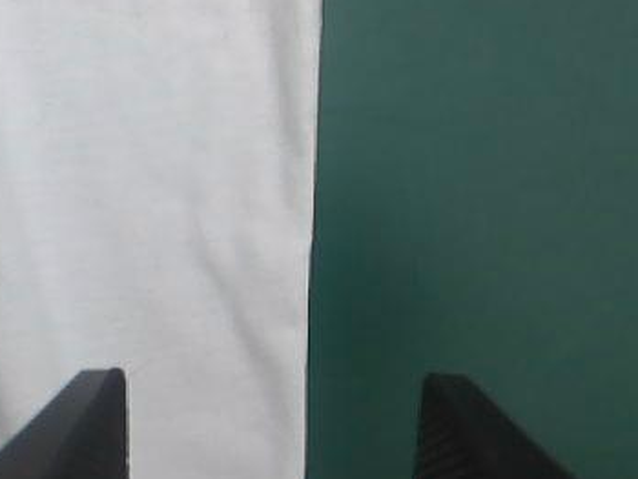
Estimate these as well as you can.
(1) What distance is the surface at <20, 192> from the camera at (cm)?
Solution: 28.0 cm
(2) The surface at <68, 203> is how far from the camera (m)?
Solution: 0.280 m
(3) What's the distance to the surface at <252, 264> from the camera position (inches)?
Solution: 11.3 in
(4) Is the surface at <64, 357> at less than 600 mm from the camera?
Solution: yep
